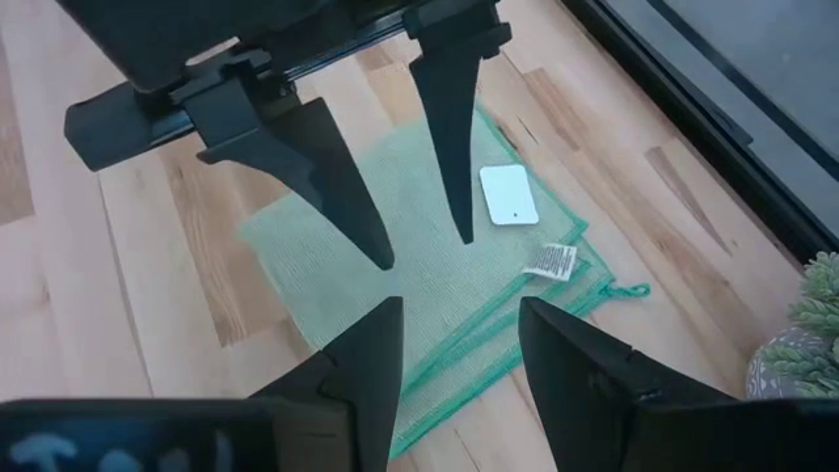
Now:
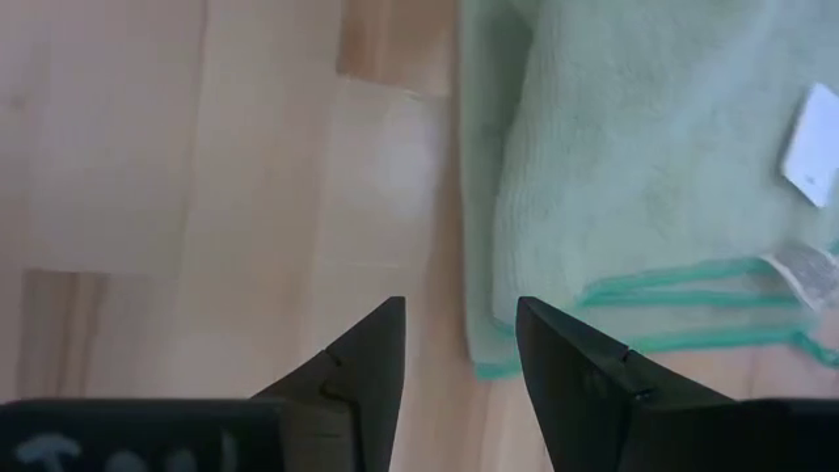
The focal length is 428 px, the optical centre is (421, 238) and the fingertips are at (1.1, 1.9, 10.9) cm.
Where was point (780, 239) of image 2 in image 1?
[529, 252]
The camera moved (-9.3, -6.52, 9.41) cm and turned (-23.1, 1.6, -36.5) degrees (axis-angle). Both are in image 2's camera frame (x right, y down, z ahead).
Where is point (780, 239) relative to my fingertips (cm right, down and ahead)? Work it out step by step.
In image 1: (529, 252)
Lens distortion: small
Without the rotation = (529, 252) rotated by (23.1, -1.6, 36.5) degrees = (545, 147)
Disparity in x = 545 - 780 = -235 px
Pixels from centre = 545 - 421 = 124 px
Depth = (focal length × move right - pixels from centre × move ahead) / disparity = (428 × (-9.3) - 124 × 9.41) / (-235) = (-3980.4 - 1166.84) / (-235) = -5147.24 / (-235) = 21.9 cm
Right of the camera ≈ 18.7 cm
Down from the camera ≈ 0.0 cm
From the fingertips = (right, down, depth) - fingertips = (18.7, 0.0, 21.9) - (1.1, 1.9, 10.9) = (17.6, -1.9, 11.0) cm
If I closed now, would that point be between the fingertips? no
